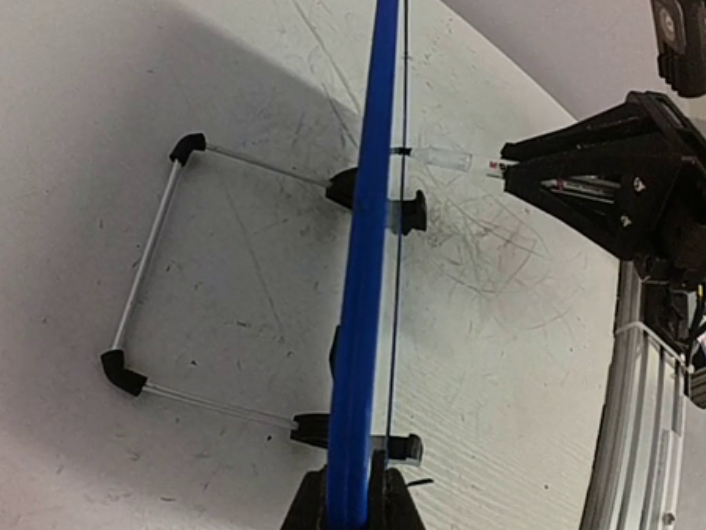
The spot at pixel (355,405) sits 76mm from the camera.
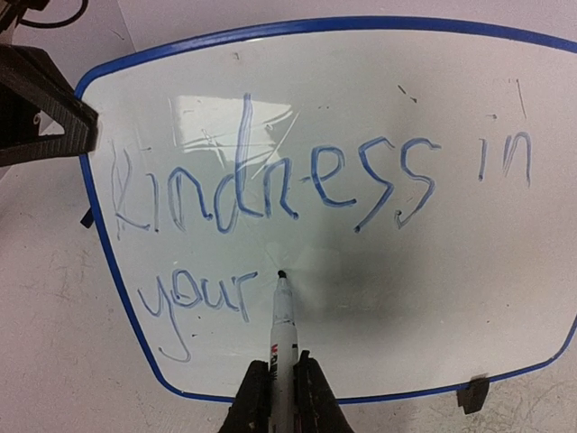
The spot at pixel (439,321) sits 148mm from the camera.
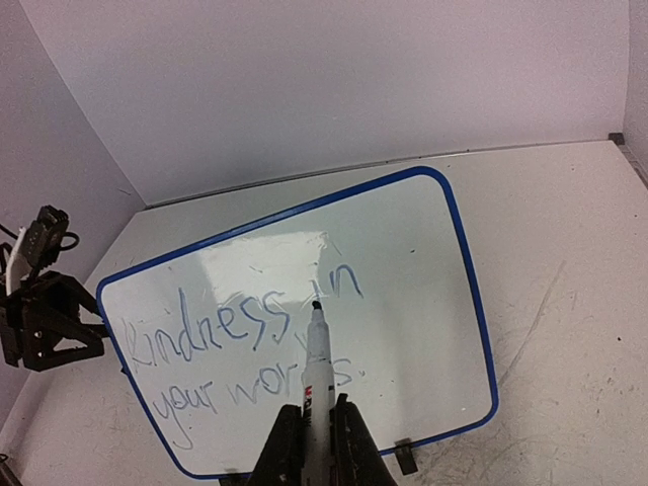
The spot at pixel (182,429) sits 275mm from the camera.
